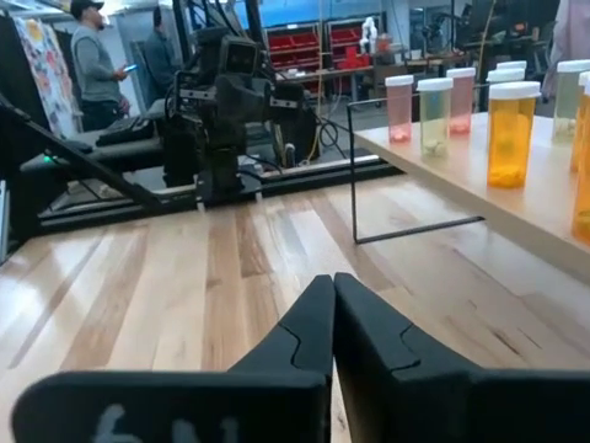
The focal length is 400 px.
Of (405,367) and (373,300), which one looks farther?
(373,300)

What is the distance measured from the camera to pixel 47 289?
0.47 metres

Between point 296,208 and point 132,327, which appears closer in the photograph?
point 132,327

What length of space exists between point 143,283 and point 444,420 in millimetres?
463

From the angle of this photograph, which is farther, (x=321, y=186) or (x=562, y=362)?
(x=321, y=186)

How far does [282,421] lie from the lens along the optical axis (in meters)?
0.04

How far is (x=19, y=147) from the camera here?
66.8 centimetres

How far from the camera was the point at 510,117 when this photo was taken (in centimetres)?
23.5

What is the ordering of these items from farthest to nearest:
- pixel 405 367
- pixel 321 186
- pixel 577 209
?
pixel 321 186 > pixel 577 209 > pixel 405 367

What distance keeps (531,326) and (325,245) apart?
0.24 m

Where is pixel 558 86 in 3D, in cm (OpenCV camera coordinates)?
(22.6, -11.6, 33.9)

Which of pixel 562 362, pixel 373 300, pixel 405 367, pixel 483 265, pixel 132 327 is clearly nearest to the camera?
pixel 405 367

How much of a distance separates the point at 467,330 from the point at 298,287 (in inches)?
6.65

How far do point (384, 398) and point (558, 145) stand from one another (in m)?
0.34

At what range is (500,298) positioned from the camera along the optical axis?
36.9cm

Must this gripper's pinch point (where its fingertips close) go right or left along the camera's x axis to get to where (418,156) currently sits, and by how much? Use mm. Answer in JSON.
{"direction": "right", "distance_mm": 93}

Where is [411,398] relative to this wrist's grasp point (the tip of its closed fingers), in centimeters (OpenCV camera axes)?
(0.5, 0.5, -5.6)

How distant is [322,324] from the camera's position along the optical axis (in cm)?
7.4

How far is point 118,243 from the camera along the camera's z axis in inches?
22.71

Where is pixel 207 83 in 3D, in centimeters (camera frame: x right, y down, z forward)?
(-12.8, -20.0, 57.6)

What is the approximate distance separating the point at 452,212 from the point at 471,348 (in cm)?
27.1

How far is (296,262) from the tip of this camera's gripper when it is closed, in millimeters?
360

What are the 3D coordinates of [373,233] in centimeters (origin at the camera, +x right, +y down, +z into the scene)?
(10.1, 1.5, 51.6)

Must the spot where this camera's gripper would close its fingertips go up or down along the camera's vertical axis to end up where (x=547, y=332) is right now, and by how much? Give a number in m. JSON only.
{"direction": "down", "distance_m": 0.072}

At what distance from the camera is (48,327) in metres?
0.40

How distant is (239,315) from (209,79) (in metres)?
0.36

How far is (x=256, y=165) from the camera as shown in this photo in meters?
0.79
